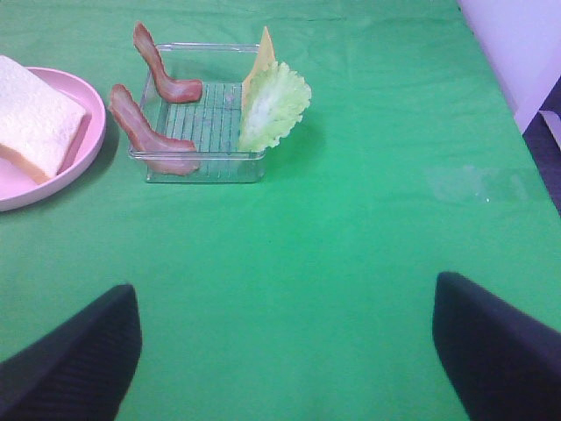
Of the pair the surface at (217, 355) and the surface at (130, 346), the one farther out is the surface at (217, 355).
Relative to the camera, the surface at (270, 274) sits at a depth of 39cm.
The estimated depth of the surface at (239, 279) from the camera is 39cm.
